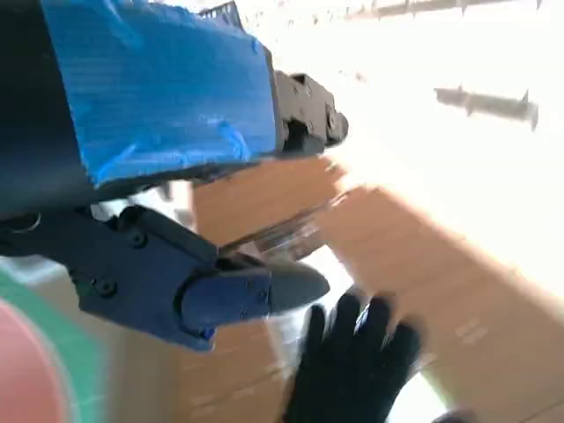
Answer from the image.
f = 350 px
What's the depth of point column 227, row 369 in this frame in feet?
Approximately 7.6 ft.

For this image, is the camera closer to point column 547, row 116 or not, when compared with point column 422, row 389? Reply YES or NO.
NO.

does point column 364, row 38 exceed 20 ft in distance from the camera
Reply YES or NO.
NO.

Who's farther from the camera here, point column 440, row 161 or point column 334, row 271?
Point column 440, row 161.

Please tell me the depth of point column 518, row 33 as seen from the camera. Give it in feet.
Approximately 7.4 ft.

Quick check: how far is point column 227, row 369 from point column 334, row 271 in feet?
Approximately 3.5 ft.

